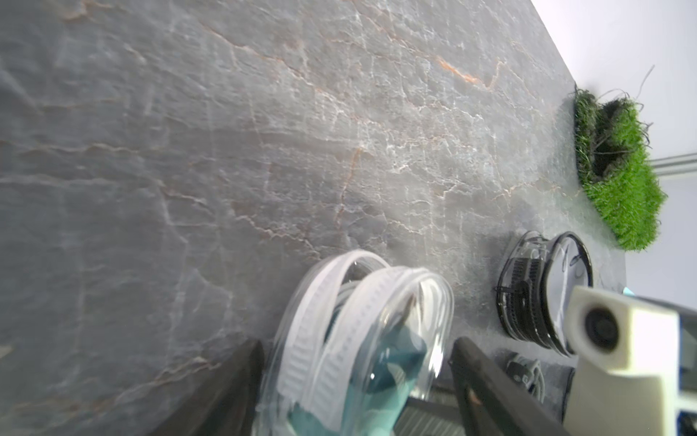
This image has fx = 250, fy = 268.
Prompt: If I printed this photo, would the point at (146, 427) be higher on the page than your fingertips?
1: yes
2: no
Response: 2

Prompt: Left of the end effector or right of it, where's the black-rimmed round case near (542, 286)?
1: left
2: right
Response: 2

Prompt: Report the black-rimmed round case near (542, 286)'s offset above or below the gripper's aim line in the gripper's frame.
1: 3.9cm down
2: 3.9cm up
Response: 1

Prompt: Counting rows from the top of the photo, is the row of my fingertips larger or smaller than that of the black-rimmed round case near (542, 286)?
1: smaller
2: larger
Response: 2

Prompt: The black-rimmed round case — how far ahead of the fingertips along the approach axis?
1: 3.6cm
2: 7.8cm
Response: 2

